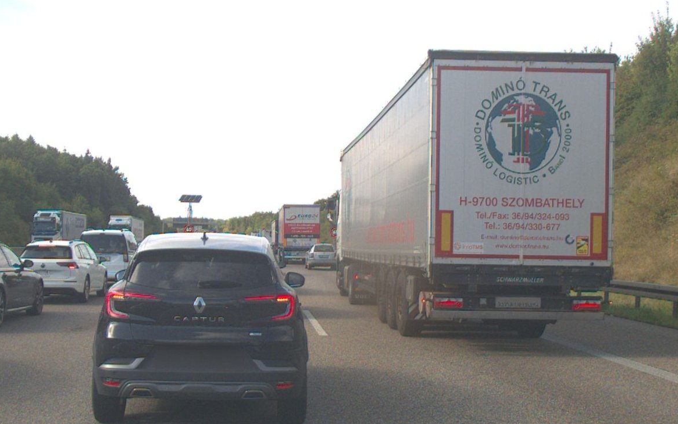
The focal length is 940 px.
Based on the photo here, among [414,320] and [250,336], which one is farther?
[414,320]

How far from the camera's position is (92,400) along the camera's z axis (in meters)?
8.77

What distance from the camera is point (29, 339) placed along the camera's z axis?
14.0m

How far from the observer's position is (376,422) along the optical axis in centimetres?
799

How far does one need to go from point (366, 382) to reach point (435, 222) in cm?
327

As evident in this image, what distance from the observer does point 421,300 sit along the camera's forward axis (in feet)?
47.7

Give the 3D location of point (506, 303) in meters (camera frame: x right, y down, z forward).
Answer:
(2.29, 1.21, 13.07)

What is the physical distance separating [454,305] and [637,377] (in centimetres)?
264

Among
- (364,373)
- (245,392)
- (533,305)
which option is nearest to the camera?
(245,392)

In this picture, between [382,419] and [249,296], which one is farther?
[382,419]

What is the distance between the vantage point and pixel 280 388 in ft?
23.4

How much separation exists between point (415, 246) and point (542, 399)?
503 centimetres

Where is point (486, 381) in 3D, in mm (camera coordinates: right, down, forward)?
(1654, 1814, 10593)

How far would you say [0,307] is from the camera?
15.5 m

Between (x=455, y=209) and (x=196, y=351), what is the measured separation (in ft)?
21.1

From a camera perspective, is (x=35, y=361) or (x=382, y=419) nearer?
(x=382, y=419)

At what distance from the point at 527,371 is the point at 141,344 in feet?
19.8

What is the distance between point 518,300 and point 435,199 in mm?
1781

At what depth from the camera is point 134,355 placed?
277 inches

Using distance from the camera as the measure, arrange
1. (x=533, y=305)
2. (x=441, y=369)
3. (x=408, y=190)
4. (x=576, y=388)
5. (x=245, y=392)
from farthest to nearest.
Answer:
(x=408, y=190) > (x=533, y=305) > (x=441, y=369) > (x=576, y=388) > (x=245, y=392)

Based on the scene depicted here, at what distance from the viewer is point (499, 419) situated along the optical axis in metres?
8.38

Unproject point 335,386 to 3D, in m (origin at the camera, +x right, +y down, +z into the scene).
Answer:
(-0.04, 1.77, 9.99)

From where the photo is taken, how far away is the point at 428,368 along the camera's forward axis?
11830mm
